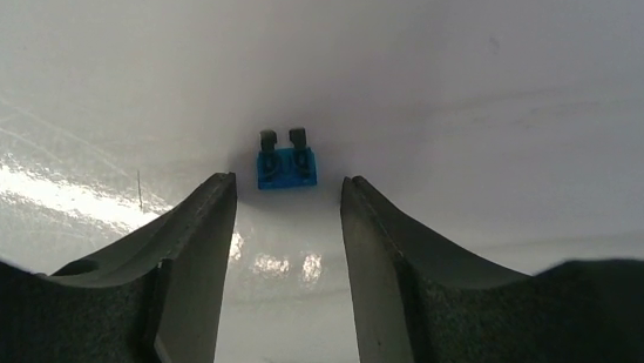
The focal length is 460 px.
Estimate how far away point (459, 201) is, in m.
0.155
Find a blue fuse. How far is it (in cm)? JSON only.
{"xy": [289, 167], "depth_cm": 14.8}
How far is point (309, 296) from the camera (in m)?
0.165
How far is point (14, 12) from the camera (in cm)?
13.6
